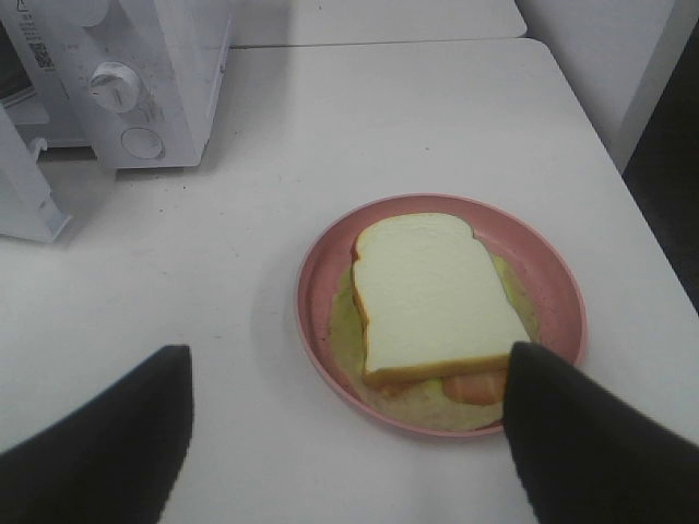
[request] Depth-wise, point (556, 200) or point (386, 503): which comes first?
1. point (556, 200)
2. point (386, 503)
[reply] 2
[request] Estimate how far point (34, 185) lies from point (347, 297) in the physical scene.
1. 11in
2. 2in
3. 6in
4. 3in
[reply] 1
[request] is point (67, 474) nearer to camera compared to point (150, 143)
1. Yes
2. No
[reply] 1
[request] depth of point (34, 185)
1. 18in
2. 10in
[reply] 1
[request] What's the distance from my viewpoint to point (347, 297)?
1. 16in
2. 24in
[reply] 1
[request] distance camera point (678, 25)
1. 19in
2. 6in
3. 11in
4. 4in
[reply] 1
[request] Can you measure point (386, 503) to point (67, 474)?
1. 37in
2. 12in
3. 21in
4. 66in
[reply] 2
